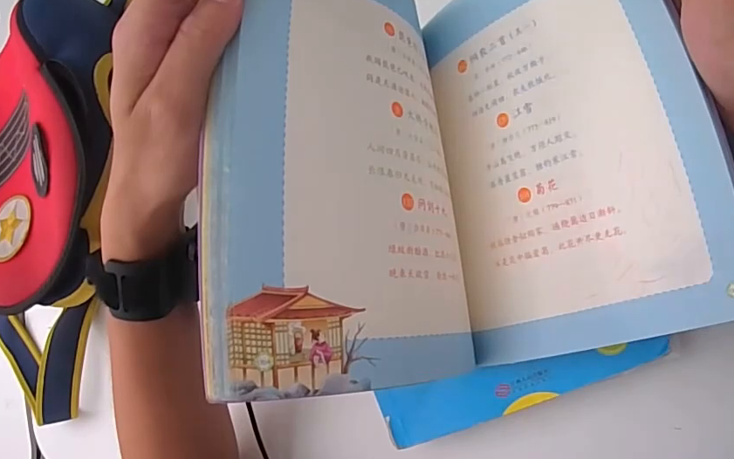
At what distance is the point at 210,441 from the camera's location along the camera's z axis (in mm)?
314

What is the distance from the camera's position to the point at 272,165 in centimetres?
20.3

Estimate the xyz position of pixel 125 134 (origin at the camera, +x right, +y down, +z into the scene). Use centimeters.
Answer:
(-9.8, -4.2, 20.2)

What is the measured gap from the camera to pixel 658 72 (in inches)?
8.18

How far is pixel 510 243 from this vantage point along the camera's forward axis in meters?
0.266

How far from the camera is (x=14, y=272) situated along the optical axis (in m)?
0.400

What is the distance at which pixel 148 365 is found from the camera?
0.906 ft

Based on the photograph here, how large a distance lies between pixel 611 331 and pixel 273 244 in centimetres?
16.3

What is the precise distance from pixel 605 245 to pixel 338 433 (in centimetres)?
22.7

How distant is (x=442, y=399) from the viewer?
1.000 ft

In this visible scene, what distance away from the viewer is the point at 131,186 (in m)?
0.219

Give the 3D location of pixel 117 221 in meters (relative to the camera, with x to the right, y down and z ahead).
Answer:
(-0.118, -0.008, 0.235)

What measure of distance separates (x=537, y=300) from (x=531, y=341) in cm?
2.5

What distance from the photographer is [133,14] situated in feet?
0.624

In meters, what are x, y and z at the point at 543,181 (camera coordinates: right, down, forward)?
(0.085, -0.026, 0.252)

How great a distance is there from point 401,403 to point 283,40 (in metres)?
0.218
